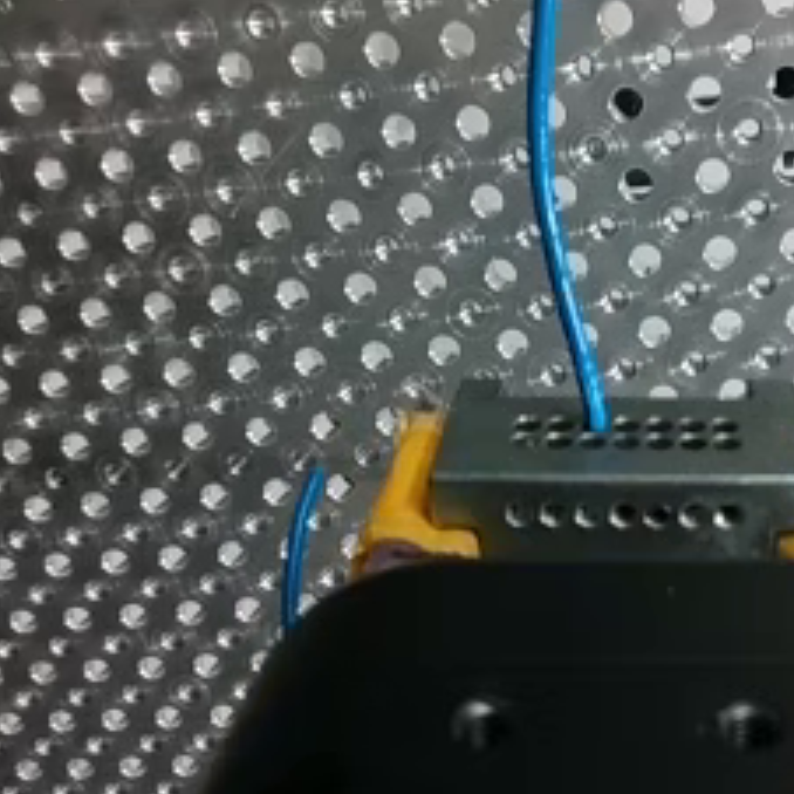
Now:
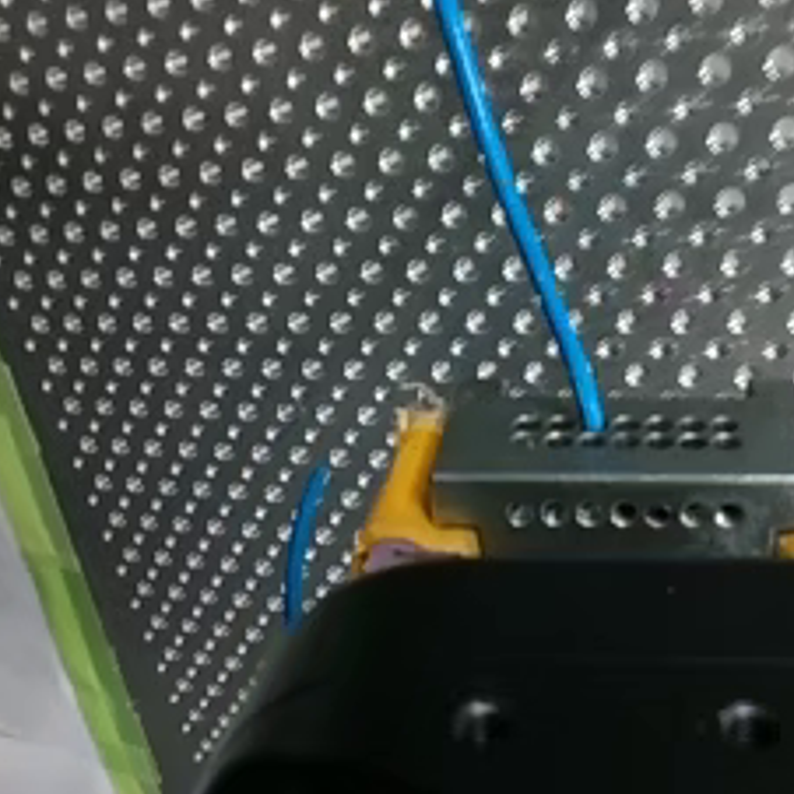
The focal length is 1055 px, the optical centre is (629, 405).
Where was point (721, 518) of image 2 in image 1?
moved
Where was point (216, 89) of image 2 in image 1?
out of view
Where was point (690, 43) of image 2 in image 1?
out of view
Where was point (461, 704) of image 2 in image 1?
on the gripper
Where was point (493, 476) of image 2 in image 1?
moved
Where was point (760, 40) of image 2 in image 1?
out of view
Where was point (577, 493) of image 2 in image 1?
moved
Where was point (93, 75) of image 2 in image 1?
out of view
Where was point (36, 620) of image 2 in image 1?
out of view
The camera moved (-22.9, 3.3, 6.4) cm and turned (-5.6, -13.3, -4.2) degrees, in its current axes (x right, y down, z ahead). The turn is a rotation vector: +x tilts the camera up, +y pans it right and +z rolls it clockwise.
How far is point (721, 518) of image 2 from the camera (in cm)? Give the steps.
Same point in image 1: it moved, so can't triangulate
Estimated depth ≈ 11.6 cm
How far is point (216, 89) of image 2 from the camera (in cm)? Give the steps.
Same point in image 1: out of view, so can't triangulate
Estimated depth ≈ 38.3 cm
